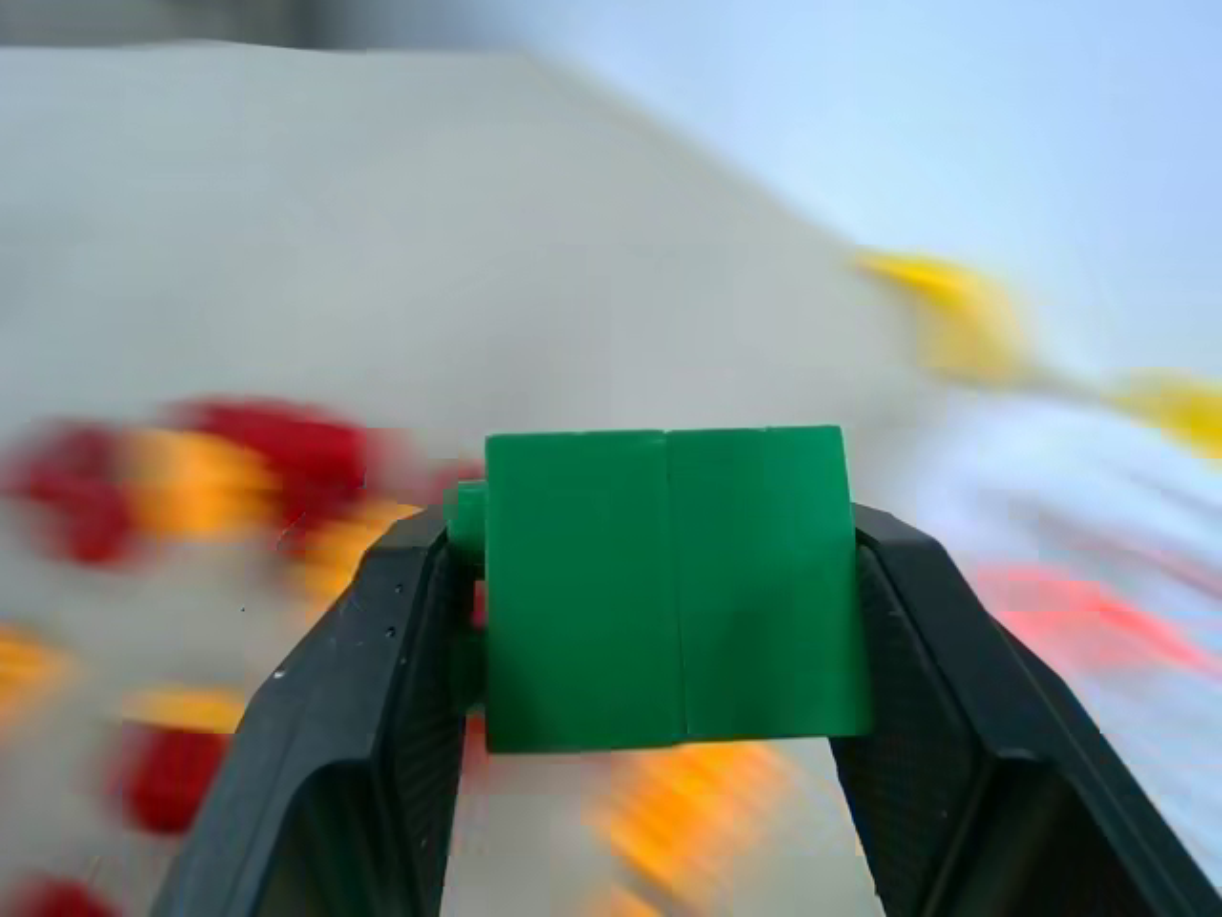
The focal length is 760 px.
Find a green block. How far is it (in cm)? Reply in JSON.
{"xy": [760, 511], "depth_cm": 8.3}
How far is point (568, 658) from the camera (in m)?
0.08
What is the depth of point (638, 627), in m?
0.08
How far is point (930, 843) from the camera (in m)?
0.07
